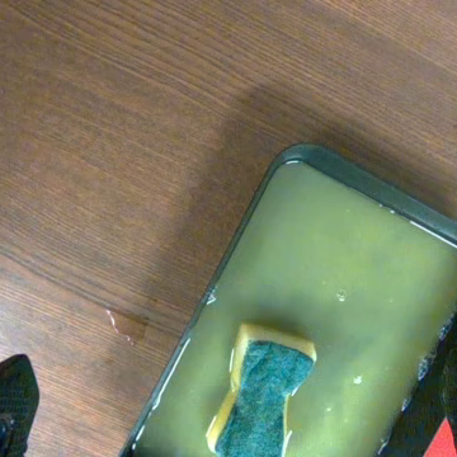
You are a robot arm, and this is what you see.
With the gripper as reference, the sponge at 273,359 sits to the right.
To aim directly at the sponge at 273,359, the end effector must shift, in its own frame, down.
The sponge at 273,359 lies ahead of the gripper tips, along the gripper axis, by 14 cm.
